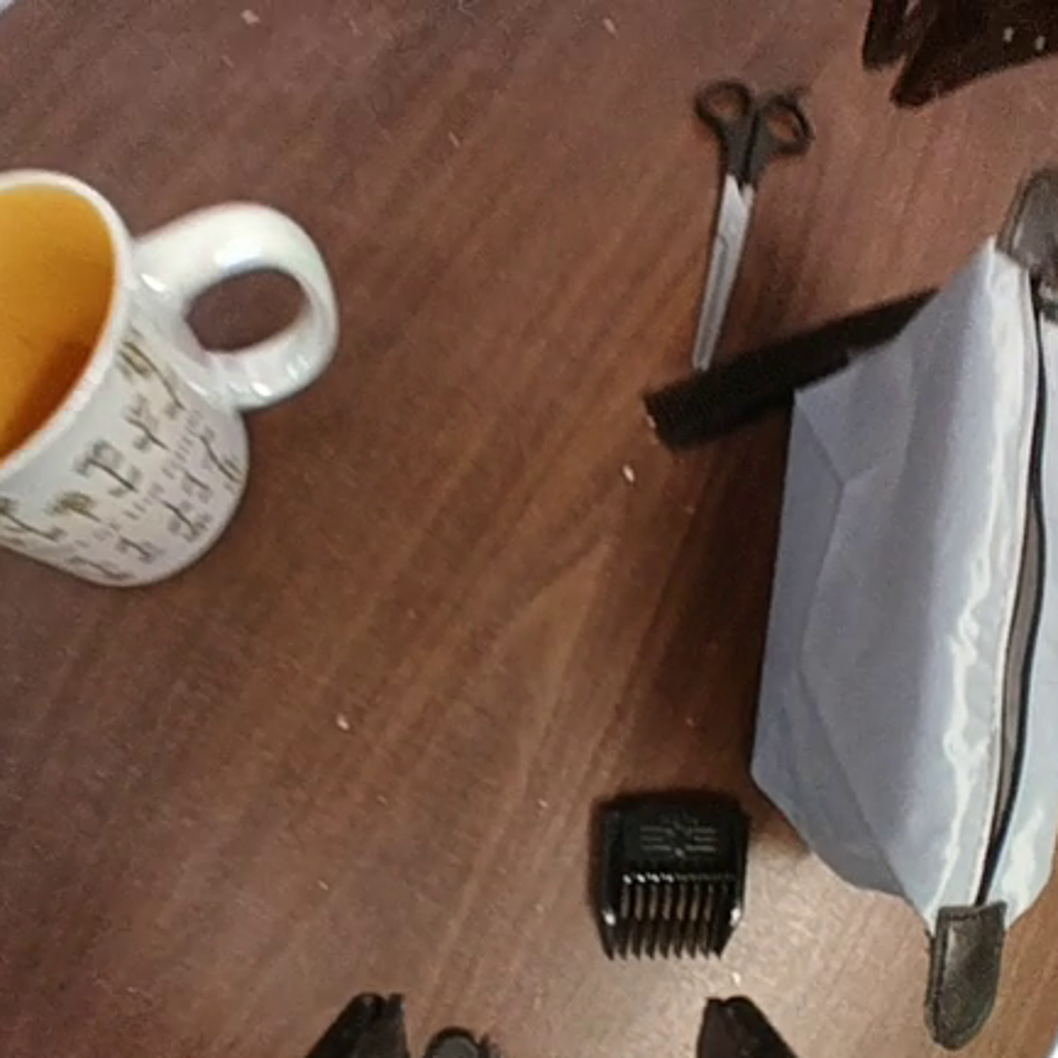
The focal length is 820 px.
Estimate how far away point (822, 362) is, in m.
0.299
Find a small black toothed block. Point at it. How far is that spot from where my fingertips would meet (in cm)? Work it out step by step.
Where the fingertips would meet: pixel (554, 1036), depth ≈ 9.3 cm
Small black toothed block: pixel (673, 873), depth ≈ 25.9 cm
Forward = object depth − fingertip depth = 25.9 − 9.3 = 16.6 cm
Right of the fingertips ≈ 4.1 cm
Down from the fingertips ≈ 3.4 cm
Straight-line distance = √(forward² + right² + down²) = √(16.6² + 4.1² + 3.4²) = 17.4 cm
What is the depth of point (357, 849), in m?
0.259
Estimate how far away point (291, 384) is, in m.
0.252
